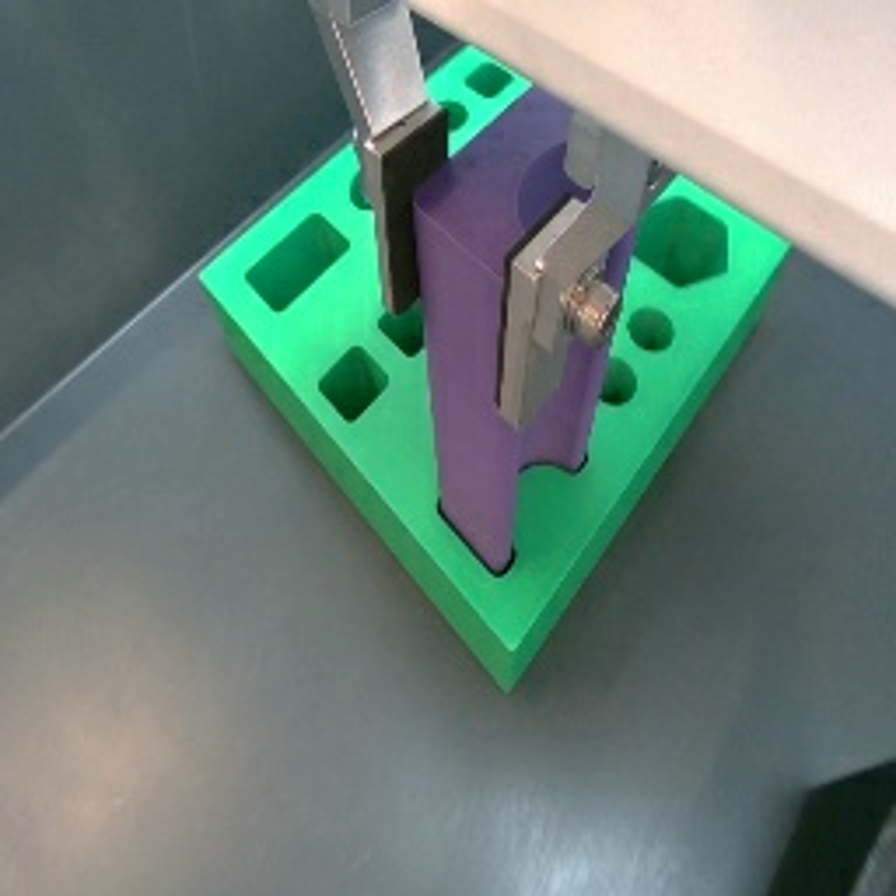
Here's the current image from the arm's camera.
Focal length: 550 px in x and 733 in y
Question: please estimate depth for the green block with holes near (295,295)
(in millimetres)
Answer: 325 mm.

